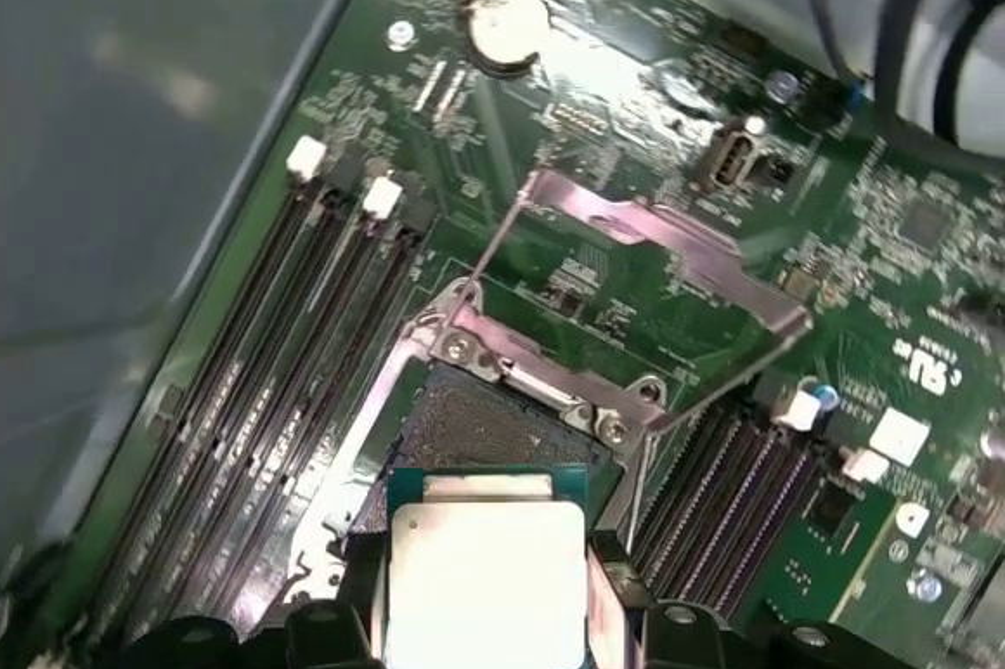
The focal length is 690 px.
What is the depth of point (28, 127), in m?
0.090
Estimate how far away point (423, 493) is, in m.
0.151
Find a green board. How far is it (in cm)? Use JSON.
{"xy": [872, 234], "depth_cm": 18.2}
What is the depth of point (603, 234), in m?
0.186
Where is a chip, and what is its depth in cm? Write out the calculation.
Pixel: (926, 222)
Endpoints: (915, 243), (936, 205)
Size in the image = √((936 - 915)² + (243 - 205)²) = 43 px
Actual size ≈ 1.1 cm
Distance from the camera = focal length × actual size / size in the image = 690 × 1.1 / 43 = 17.7 cm
